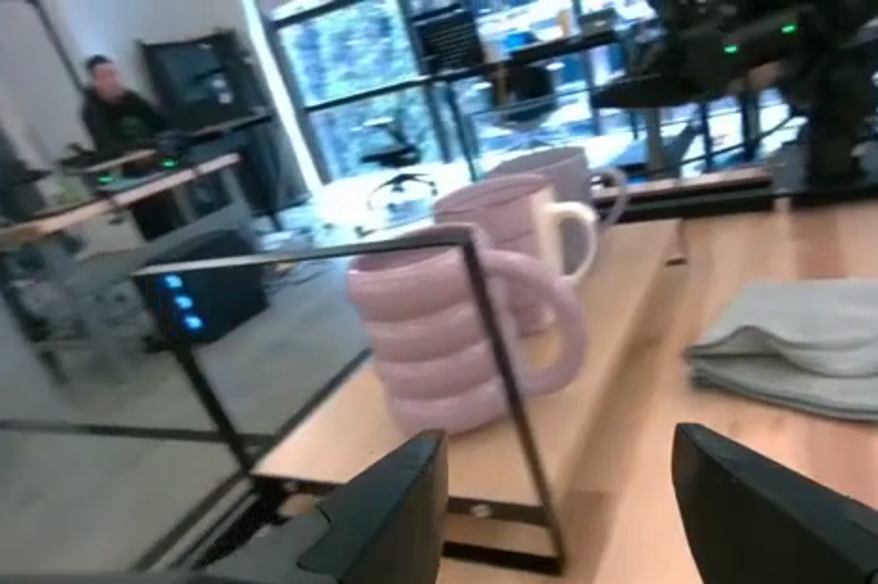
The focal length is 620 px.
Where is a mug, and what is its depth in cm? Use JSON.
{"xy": [508, 205], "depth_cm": 40.2}
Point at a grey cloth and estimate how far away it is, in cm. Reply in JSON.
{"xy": [831, 348], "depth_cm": 39.0}
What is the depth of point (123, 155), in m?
3.18
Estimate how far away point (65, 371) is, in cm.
347.6
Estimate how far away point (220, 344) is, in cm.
324.6
